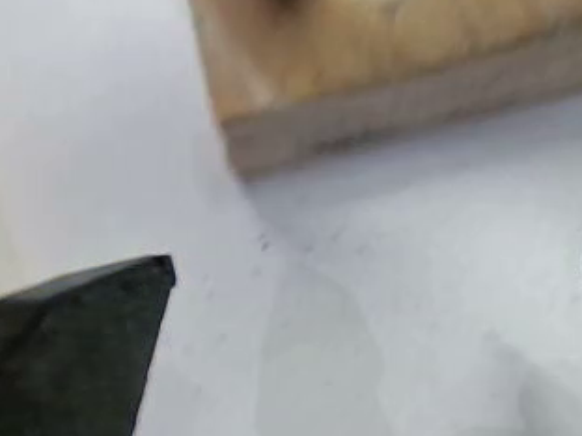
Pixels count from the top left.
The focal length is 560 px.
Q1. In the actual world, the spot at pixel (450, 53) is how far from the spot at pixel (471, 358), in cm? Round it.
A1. The distance is about 7 cm.

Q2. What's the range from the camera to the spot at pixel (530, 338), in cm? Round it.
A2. Maybe 12 cm.

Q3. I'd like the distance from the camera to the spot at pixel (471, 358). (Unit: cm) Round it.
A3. Depth: 12 cm.

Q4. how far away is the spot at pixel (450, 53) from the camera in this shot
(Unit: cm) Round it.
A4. About 12 cm.

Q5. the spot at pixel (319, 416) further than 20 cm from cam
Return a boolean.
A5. false

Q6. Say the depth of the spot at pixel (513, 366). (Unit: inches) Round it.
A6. Roughly 4 in from the viewpoint.

